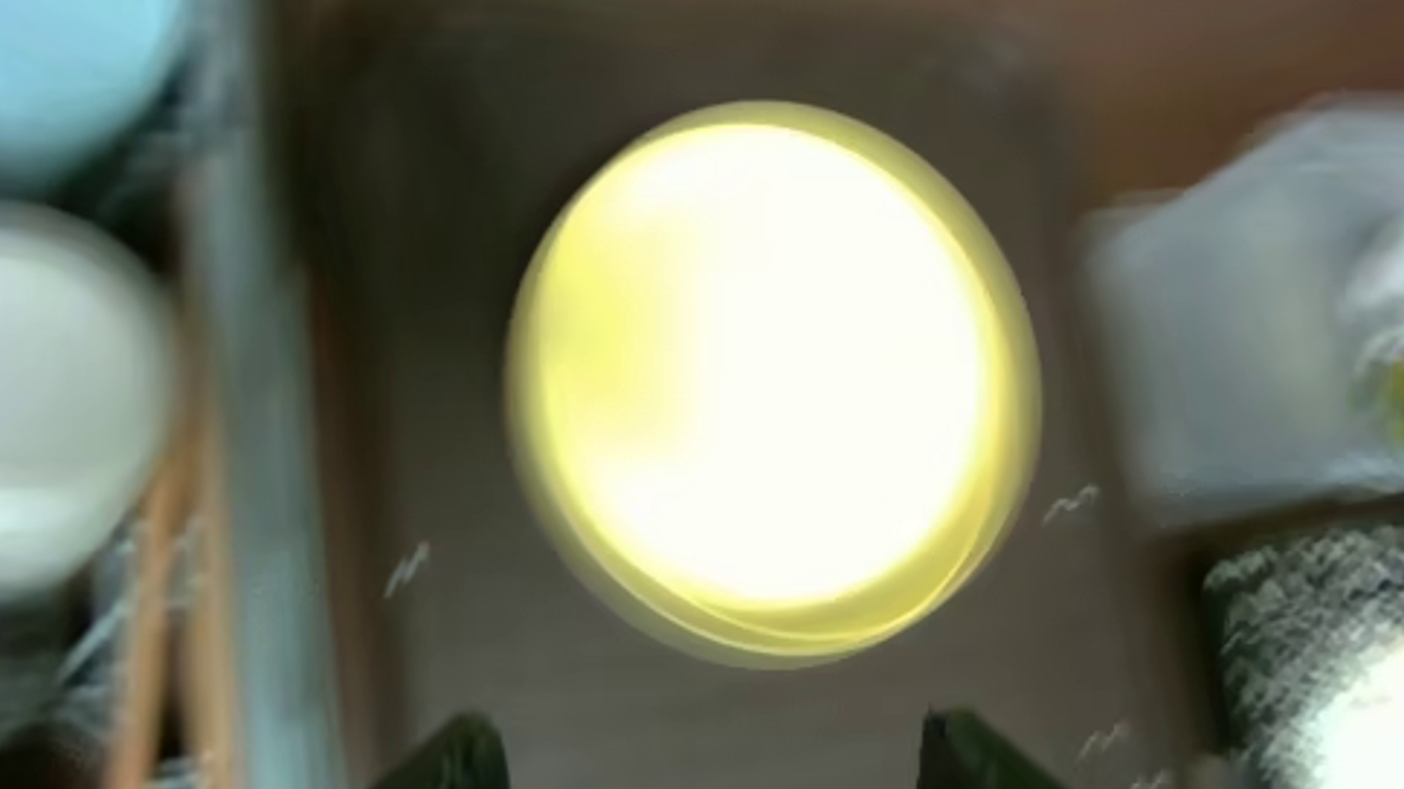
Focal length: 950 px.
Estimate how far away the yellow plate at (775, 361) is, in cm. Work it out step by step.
Real size ≈ 19.1 cm
Edge pixels: (580, 195), (963, 579)
Size in pixels = √((963 - 580)² + (579 - 195)²) = 542 px
Depth = focal length × real size / size in pixels = 950 × 19.1 / 542 = 33.5 cm
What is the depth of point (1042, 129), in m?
0.409
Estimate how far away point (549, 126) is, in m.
0.332
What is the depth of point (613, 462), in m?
0.315
